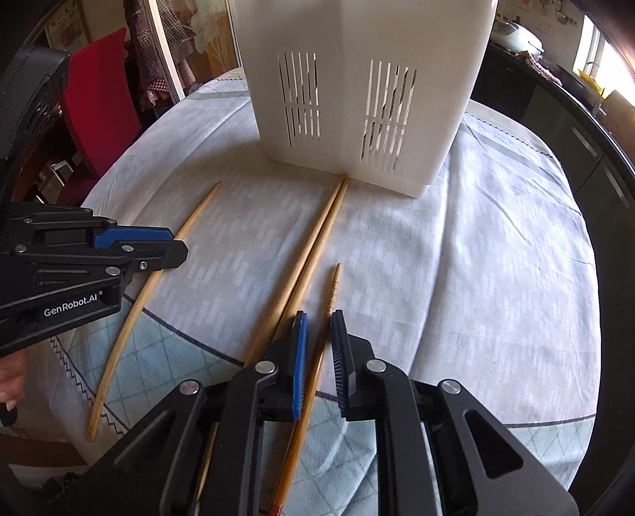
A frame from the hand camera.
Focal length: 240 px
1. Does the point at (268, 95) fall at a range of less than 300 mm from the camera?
yes
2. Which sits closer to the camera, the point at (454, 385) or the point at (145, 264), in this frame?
point at (454, 385)
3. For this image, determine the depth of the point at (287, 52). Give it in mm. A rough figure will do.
96
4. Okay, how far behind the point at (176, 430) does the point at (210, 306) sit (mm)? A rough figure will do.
88
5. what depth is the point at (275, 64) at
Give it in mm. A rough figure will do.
105
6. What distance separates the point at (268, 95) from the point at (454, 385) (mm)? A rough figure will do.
177
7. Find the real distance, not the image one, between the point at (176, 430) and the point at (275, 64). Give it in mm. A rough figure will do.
170
